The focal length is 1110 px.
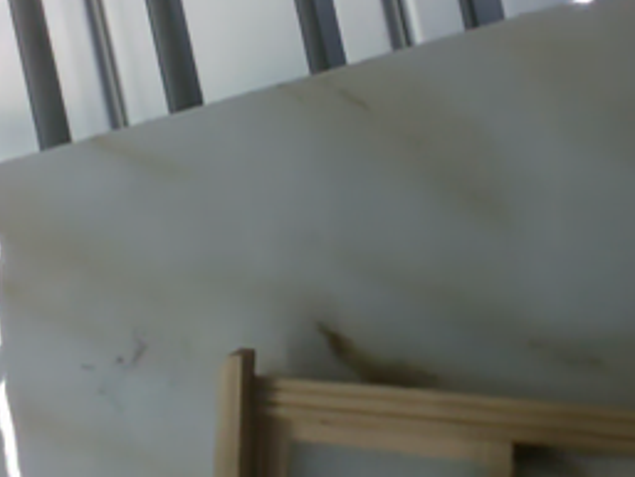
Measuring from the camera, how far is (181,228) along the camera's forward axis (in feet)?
0.942

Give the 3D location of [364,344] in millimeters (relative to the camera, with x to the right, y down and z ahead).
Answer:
(11, 26, 274)

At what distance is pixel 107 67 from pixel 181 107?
24mm

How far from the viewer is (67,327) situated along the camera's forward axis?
0.299 metres

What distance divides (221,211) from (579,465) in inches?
4.17

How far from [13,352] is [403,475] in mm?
112

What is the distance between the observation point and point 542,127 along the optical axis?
0.258 metres

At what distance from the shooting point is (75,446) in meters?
0.300

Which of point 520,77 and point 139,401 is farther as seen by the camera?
point 139,401

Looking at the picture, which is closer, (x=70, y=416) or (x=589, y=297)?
(x=589, y=297)

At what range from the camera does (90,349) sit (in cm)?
29.7

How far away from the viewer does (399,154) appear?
0.269m

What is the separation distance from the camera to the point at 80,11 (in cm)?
29.5

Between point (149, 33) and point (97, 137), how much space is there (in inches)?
1.21

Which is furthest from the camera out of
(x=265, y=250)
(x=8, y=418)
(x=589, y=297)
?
(x=8, y=418)

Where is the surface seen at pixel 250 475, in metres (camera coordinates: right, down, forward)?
(-0.016, 0.056, 0.267)

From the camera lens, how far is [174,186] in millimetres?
287

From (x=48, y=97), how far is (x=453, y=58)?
11.1cm

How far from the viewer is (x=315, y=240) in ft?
0.907

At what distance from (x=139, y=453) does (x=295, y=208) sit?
78mm

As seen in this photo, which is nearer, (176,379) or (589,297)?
(589,297)

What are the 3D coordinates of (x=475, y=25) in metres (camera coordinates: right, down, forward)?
(0.037, -0.050, 0.264)

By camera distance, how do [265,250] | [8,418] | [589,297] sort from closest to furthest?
[589,297] < [265,250] < [8,418]
